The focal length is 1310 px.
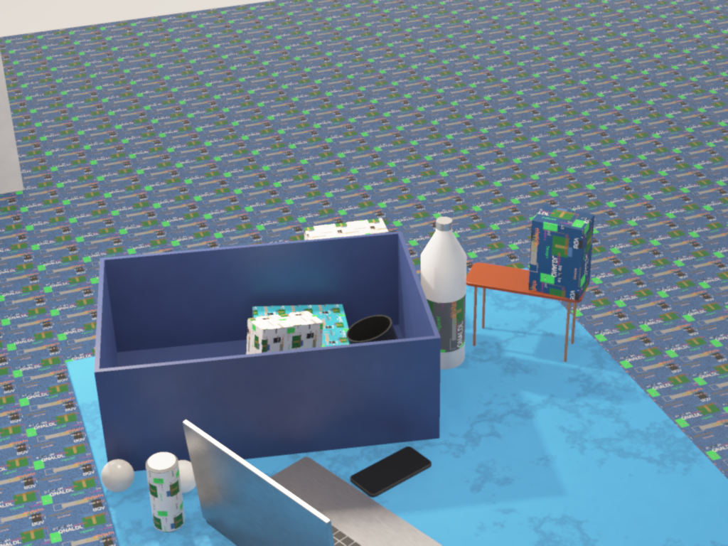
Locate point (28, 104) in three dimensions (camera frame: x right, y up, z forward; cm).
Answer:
(-149.4, 75.1, 583.0)

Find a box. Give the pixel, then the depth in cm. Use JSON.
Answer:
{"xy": [284, 333], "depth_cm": 240.6}

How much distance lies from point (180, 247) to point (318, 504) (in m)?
2.54

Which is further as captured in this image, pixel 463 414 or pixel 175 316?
pixel 175 316

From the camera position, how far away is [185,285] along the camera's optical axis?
2.62 meters

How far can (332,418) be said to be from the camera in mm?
2350

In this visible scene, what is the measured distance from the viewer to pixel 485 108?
568.3 centimetres

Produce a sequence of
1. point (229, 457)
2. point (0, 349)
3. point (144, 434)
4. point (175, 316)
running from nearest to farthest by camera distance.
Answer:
point (229, 457) < point (144, 434) < point (175, 316) < point (0, 349)

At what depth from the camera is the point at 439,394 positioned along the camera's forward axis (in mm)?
2358

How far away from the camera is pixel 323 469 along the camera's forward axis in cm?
231.9

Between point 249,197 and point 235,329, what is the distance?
2345 mm

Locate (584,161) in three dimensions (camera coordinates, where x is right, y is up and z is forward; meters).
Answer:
(0.877, 0.445, 5.206)

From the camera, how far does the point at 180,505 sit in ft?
7.18

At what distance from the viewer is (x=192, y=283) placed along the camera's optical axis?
2.62 metres

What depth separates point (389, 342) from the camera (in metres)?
2.29

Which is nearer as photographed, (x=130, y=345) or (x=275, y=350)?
(x=275, y=350)

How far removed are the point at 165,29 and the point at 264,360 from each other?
466.3 centimetres

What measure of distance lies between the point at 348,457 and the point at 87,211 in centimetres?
280.0

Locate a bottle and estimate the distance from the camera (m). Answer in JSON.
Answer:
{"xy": [446, 290], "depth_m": 2.510}
